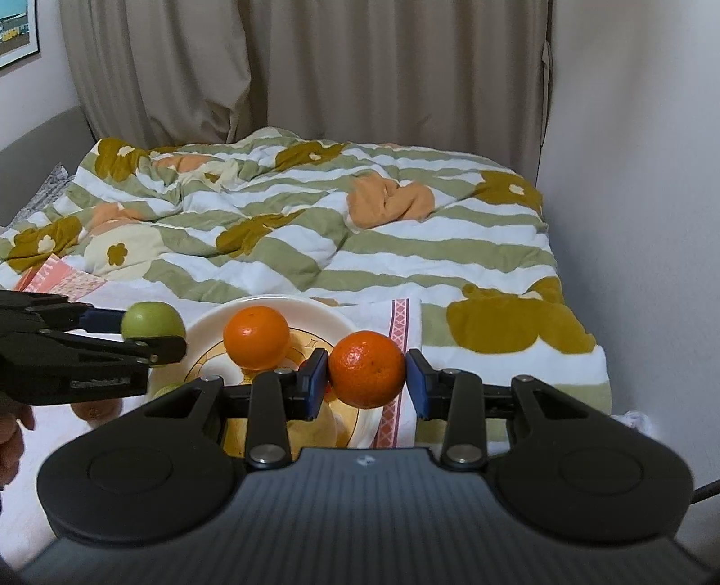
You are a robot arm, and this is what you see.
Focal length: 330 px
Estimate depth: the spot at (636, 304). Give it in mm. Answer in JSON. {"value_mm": 520}
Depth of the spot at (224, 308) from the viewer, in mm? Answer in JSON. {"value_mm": 298}
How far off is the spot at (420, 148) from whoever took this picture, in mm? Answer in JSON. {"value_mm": 1139}
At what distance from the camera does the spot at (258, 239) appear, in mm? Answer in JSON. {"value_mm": 696}
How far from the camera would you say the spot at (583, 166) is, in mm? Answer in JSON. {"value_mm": 740}
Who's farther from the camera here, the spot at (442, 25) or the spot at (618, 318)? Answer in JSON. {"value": "spot at (442, 25)"}
